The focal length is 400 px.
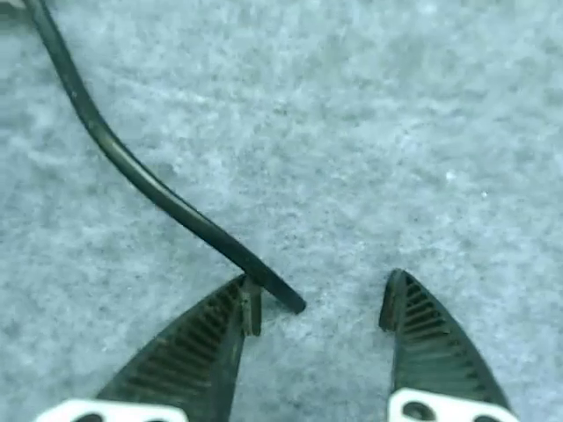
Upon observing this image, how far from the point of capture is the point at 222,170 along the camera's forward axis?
0.448 ft

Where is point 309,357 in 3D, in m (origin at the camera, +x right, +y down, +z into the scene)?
(0.005, 0.050, 0.136)

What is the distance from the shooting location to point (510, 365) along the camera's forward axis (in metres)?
0.133

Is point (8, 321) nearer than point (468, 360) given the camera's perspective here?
No

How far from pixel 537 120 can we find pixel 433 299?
2.77 inches

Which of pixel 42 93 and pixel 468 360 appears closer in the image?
pixel 468 360

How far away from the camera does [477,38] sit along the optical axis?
12.9cm

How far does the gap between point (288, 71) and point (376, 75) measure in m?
0.029

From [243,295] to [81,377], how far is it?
0.247 feet

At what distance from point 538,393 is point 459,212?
0.066 m

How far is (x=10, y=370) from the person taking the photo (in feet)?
0.463

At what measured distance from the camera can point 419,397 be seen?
75 millimetres

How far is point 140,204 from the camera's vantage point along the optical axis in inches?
5.45

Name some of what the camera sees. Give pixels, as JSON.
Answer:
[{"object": "black cord", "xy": [150, 185]}]

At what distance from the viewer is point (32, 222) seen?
0.460 ft

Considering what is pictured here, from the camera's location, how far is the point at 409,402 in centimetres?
7.4

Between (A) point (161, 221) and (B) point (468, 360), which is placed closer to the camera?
(B) point (468, 360)

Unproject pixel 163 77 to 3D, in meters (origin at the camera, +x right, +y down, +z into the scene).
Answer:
(-0.045, -0.046, 0.137)
